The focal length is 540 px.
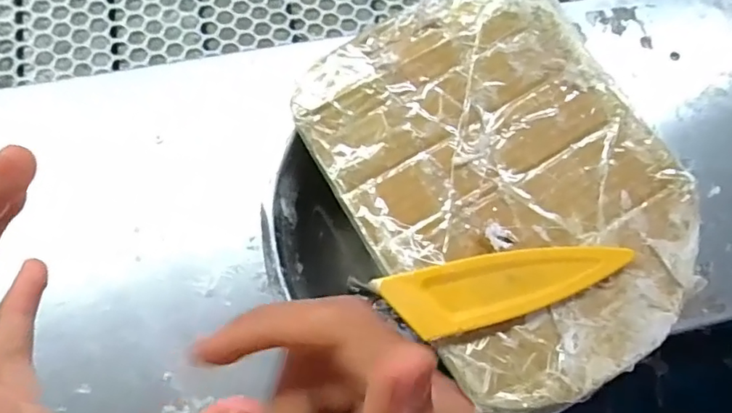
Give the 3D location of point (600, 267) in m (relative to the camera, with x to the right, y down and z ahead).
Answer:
(0.115, 0.030, 0.265)

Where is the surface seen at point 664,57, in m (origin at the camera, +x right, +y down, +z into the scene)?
(0.216, -0.107, 0.391)

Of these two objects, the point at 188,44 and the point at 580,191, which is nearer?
the point at 580,191

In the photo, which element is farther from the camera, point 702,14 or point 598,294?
point 702,14

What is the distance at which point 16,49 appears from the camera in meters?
0.395

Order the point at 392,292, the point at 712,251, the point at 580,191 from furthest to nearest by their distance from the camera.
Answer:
the point at 712,251, the point at 580,191, the point at 392,292

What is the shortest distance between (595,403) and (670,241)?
817 millimetres

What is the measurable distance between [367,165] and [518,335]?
114 millimetres

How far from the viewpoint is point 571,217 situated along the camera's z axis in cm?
28.0

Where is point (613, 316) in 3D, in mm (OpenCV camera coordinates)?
(120, 54, 264)

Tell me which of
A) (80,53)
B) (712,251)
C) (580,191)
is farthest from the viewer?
(80,53)

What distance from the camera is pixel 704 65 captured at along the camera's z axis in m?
0.388

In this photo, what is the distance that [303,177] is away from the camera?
0.999 feet

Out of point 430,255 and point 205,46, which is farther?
point 205,46

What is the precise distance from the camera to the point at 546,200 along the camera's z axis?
0.931 ft

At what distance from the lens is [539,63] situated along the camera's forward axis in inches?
12.10

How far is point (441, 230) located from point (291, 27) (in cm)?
22.3

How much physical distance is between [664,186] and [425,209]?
0.414ft

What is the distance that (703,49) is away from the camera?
0.394 meters

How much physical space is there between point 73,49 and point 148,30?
0.180ft

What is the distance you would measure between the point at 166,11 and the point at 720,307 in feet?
1.411

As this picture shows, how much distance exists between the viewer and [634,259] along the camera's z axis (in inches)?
10.69

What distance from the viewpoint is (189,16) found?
41.2 cm
